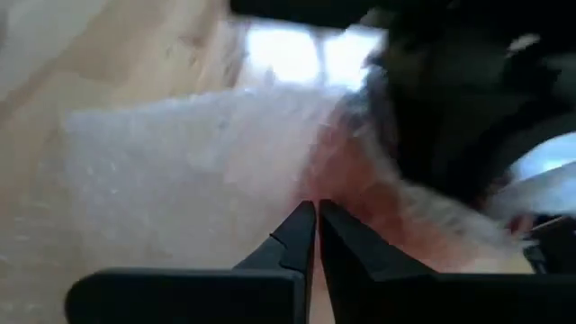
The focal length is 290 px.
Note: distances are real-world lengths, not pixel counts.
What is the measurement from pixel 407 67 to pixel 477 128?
1.29 inches

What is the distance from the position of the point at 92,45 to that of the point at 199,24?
112 mm

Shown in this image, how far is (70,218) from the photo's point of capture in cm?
15.3

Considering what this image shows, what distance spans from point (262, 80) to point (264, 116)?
52 millimetres

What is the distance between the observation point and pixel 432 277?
0.04 m

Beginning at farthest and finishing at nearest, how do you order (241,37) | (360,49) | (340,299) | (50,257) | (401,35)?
(360,49)
(241,37)
(50,257)
(401,35)
(340,299)

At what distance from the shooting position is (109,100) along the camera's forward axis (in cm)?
21.0

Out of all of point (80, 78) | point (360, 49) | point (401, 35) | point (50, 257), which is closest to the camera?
point (401, 35)

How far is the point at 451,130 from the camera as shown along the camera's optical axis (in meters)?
0.10

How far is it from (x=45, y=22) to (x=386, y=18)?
279mm

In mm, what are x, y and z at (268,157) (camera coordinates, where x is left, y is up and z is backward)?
(17, 5, -232)

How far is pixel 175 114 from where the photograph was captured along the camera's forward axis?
0.22 m

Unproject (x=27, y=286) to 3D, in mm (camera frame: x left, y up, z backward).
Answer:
(119, -55, -130)

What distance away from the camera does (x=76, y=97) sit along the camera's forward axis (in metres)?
0.20

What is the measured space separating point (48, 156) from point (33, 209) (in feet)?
0.12

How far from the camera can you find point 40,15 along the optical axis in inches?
9.39

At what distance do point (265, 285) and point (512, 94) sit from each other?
103 millimetres

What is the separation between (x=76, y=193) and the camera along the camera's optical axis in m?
0.16

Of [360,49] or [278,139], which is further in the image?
[360,49]

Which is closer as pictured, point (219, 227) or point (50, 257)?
point (50, 257)

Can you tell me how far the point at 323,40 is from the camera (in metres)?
0.39

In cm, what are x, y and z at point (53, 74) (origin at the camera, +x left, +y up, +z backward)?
(17.0, 6.5, -20.7)

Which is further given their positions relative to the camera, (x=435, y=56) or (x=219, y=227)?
(x=219, y=227)
